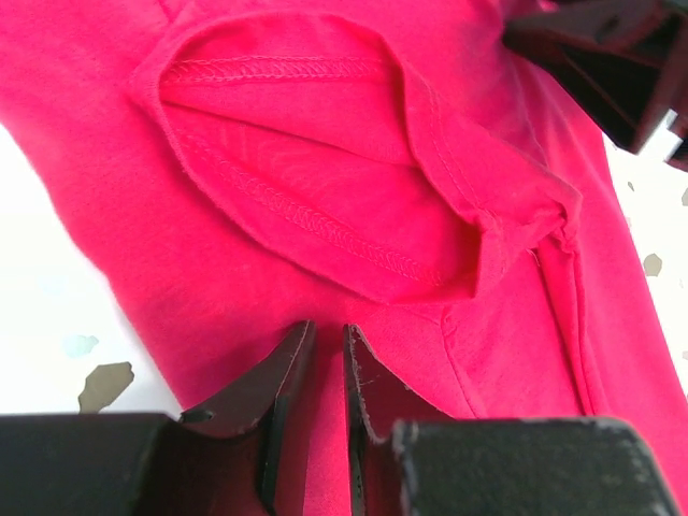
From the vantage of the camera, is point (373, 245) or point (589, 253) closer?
point (373, 245)

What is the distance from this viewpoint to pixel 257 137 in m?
0.137

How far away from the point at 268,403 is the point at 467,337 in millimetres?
113

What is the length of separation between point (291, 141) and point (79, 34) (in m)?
0.066

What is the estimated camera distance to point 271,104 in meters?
0.135

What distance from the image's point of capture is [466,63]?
175mm

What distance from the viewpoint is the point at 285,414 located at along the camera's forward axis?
0.080 meters

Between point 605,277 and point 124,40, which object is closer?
point 124,40

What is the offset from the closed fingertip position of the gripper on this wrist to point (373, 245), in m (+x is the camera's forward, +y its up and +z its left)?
(0.005, 0.030, -0.016)

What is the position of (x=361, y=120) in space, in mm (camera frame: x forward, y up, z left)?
(150, 50, -4)

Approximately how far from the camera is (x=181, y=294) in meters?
0.126

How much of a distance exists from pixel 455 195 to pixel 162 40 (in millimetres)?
110

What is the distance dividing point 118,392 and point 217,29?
113mm

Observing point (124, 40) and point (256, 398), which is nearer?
point (256, 398)

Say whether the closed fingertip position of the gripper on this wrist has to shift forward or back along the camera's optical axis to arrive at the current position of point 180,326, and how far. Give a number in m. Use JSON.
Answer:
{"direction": "back", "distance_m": 0.022}

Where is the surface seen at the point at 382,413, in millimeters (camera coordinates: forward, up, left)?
(73, -26, -5)

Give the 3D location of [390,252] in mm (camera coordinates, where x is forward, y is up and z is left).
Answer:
(156, 3, -15)

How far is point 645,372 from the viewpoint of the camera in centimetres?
22.2

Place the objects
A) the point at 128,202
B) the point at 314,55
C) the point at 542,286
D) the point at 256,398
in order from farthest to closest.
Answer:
the point at 542,286 > the point at 314,55 > the point at 128,202 > the point at 256,398

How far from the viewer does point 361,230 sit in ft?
0.498

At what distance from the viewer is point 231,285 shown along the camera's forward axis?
132 mm

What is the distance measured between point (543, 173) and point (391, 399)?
0.128 metres

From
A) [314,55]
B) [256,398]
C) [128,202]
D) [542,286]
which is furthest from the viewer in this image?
[542,286]

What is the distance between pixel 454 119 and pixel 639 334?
6.19 inches

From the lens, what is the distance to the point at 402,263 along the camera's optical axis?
15.7 cm

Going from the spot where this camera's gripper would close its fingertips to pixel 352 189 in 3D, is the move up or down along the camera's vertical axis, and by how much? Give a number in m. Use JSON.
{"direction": "up", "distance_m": 0.050}

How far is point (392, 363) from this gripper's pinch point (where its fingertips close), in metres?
0.028
